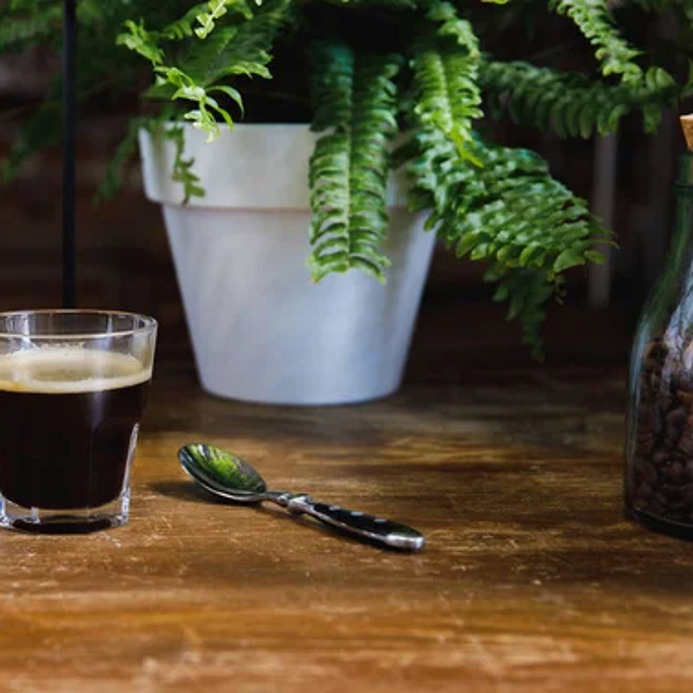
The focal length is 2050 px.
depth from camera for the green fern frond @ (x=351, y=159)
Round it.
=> 111 centimeters
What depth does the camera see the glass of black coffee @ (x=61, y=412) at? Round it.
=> 96 centimeters
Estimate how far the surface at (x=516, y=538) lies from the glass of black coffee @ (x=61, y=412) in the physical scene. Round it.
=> 22 centimeters
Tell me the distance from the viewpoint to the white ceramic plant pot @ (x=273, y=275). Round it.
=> 119 centimeters
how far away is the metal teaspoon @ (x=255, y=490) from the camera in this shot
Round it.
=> 102 centimeters
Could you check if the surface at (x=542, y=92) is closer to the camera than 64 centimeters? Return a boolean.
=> false
